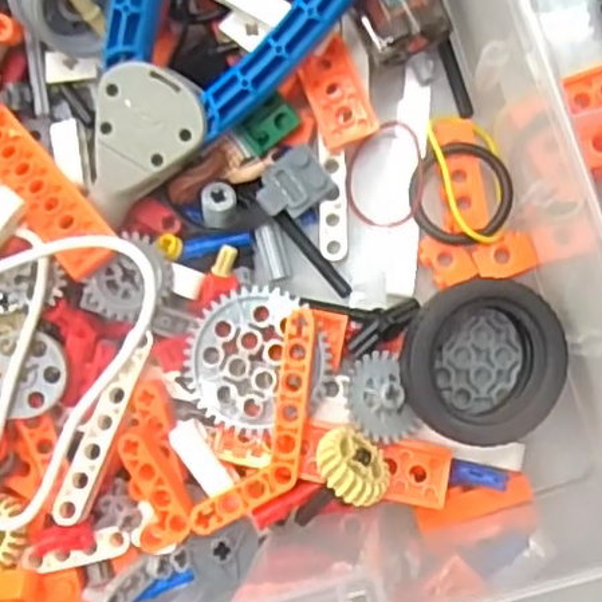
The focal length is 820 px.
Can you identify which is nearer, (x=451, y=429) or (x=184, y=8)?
(x=451, y=429)

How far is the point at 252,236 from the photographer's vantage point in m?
0.24

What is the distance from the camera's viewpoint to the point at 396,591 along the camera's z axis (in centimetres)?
21.7

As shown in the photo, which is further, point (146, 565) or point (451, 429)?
point (146, 565)

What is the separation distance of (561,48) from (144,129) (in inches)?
5.07

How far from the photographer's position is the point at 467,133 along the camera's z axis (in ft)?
0.77

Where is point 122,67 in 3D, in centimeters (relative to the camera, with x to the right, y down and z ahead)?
(-4.9, -6.4, 22.1)

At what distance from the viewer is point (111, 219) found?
0.23 metres

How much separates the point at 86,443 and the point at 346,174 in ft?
0.35

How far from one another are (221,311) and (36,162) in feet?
0.23

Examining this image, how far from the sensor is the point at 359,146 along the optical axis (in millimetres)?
248

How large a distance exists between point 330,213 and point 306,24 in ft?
0.18

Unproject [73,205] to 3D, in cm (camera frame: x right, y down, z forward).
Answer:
(-6.4, -2.7, 23.2)

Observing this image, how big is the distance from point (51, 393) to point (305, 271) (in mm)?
80

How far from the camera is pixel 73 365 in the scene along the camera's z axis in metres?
0.23

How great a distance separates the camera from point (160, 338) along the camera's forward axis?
23.7cm

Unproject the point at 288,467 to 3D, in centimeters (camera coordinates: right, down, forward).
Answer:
(-0.3, 4.3, 22.1)

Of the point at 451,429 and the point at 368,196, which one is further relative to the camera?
the point at 368,196

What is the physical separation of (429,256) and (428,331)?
3.2 cm

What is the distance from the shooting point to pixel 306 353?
21.9 centimetres

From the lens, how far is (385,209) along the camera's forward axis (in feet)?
0.82
